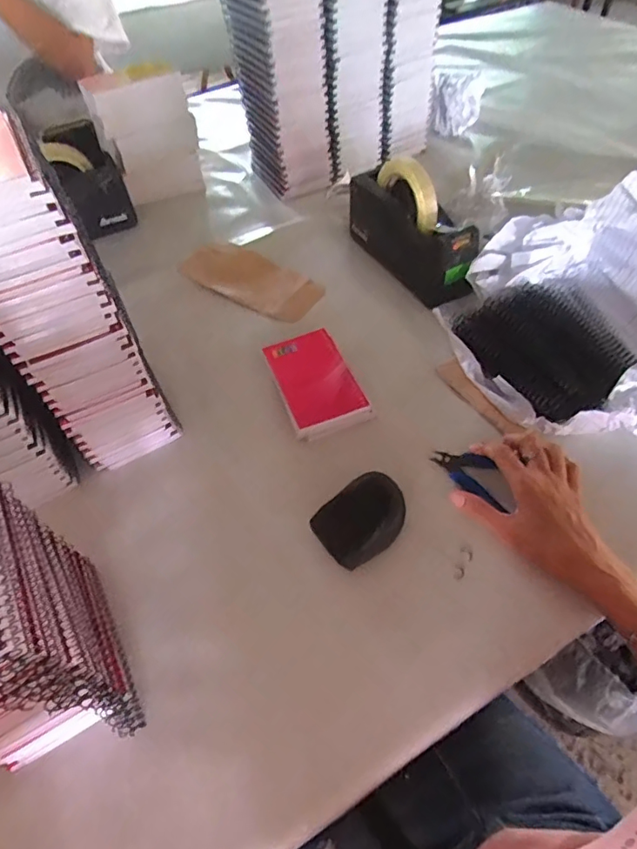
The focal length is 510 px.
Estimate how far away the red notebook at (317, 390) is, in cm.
57.9
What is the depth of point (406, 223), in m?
0.641
